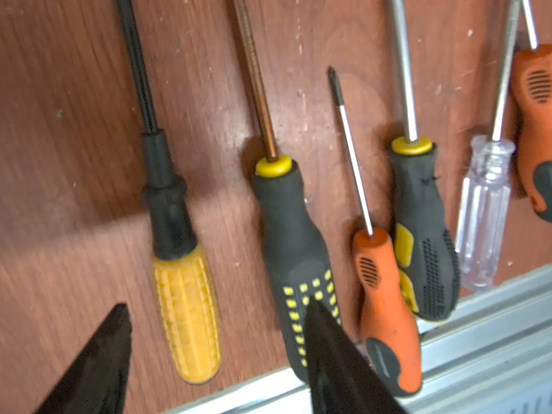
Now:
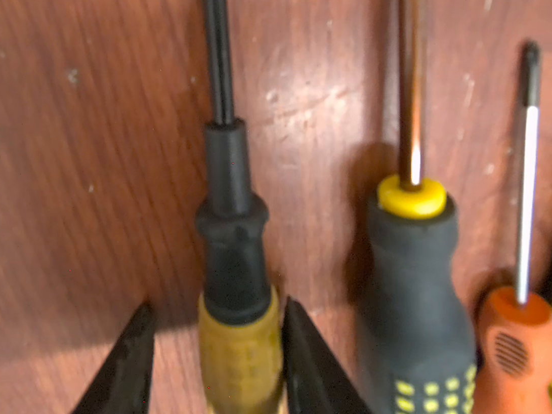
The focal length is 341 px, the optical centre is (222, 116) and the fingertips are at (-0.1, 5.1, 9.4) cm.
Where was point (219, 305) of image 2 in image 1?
[160, 248]
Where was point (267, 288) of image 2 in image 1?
[193, 234]
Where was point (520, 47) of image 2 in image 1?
[326, 71]
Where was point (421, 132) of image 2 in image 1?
[271, 126]
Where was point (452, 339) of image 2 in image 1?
[310, 251]
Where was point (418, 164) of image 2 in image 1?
[274, 145]
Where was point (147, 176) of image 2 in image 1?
[110, 172]
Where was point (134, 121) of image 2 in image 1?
[99, 138]
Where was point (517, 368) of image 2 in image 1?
[374, 280]
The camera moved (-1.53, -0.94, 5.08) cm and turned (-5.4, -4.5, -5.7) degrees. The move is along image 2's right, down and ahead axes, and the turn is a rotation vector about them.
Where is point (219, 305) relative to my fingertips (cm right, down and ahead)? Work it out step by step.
In image 1: (160, 248)
Lens distortion: small
Corrected for the turn = (160, 248) rotated by (5.4, 4.5, 5.7) degrees = (178, 206)
Parallax in y = 206 - 305 = -99 px
Pixels from centre = 206 - 116 = 90 px
Depth = (focal length * move down - pixels from centre * move ahead) / parallax = (341 * (-0.94) - 90 * 5.08) / (-99) = (-320.54 - 457.2) / (-99) = -777.74 / (-99) = 7.9 cm
Right of the camera ~ -0.1 cm
Down from the camera ~ 4.1 cm
Offset = (right, down, depth) - fingertips = (-0.1, 4.1, 7.9) - (-0.1, 5.1, 9.4) = (0.0, -1.0, -1.5) cm
Between the fingers? maybe
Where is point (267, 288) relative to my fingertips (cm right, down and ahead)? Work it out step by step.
In image 1: (193, 234)
Lens distortion: small
Corrected for the turn = (193, 234) rotated by (5.4, 4.5, 5.7) degrees = (211, 197)
Parallax in y = 197 - 288 = -91 px
Pixels from centre = 197 - 116 = 81 px
Depth = (focal length * move down - pixels from centre * move ahead) / parallax = (341 * (-0.94) - 81 * 5.08) / (-91) = (-320.54 - 411.48) / (-91) = -732.02 / (-91) = 8.0 cm
Right of the camera ~ 1.1 cm
Down from the camera ~ 3.8 cm
Offset = (right, down, depth) - fingertips = (1.1, 3.8, 8.0) - (-0.1, 5.1, 9.4) = (1.2, -1.3, -1.4) cm
Between the fingers? maybe
